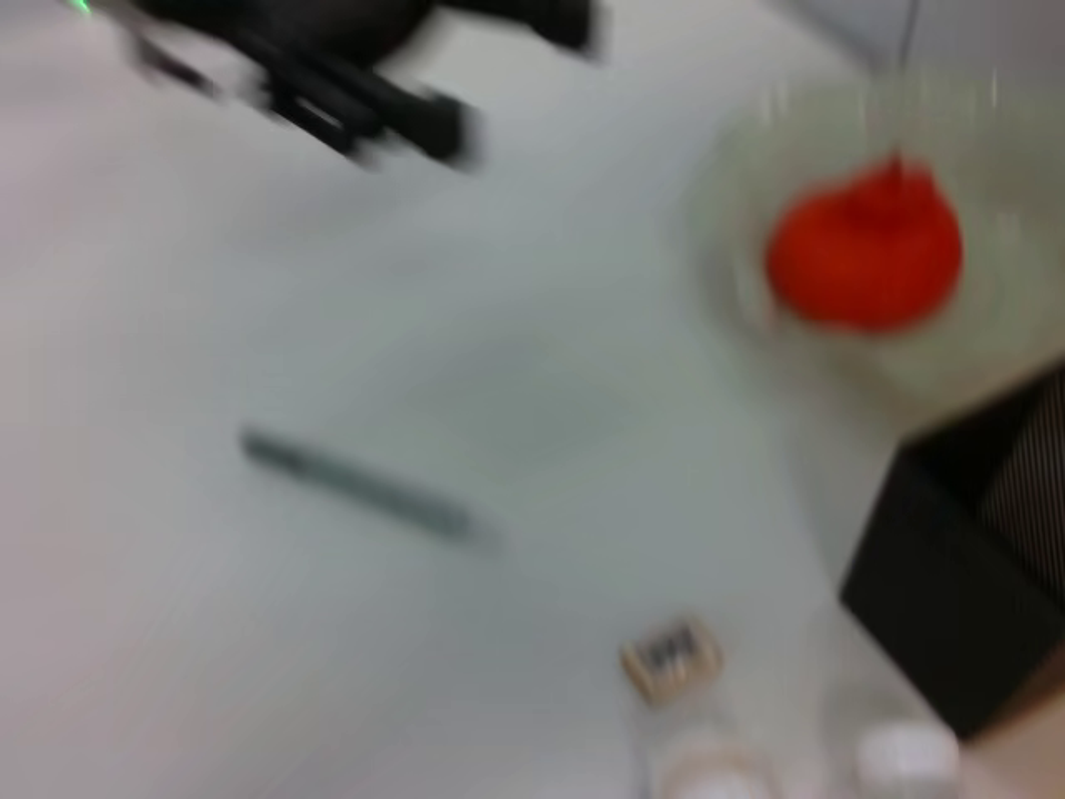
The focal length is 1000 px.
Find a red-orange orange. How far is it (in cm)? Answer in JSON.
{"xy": [866, 250], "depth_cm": 45.5}
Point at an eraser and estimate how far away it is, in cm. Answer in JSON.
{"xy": [673, 658], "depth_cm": 38.1}
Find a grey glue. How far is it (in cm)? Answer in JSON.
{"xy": [358, 488], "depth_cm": 45.3}
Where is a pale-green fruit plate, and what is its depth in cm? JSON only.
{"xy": [1007, 325], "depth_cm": 48.6}
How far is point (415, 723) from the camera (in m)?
0.382
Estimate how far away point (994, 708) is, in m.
0.331
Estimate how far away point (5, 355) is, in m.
0.526
